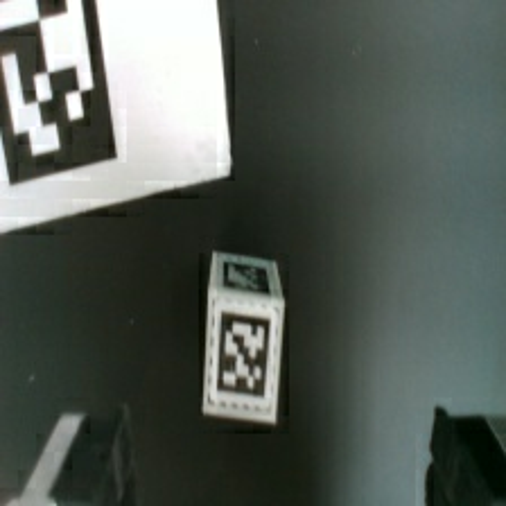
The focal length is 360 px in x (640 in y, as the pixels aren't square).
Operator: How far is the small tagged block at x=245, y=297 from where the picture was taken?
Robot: 5.6 inches
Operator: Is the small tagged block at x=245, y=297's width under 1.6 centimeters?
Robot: no
